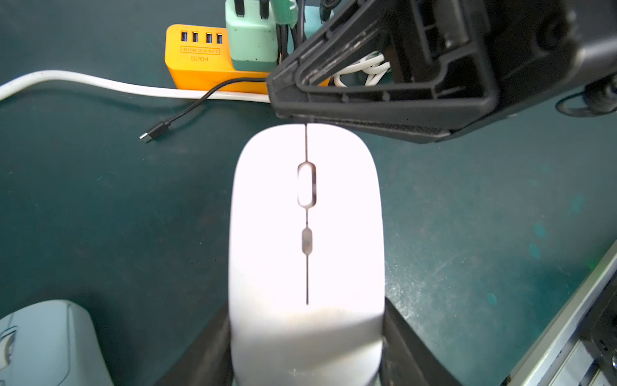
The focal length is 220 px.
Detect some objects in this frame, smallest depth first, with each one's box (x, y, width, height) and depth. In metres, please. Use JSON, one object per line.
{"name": "mint green power adapter", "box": [225, 0, 53, 72], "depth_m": 0.177}
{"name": "orange power strip", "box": [165, 24, 104, 70], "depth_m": 0.193}
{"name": "black USB cable", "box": [139, 78, 127, 65], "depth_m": 0.194}

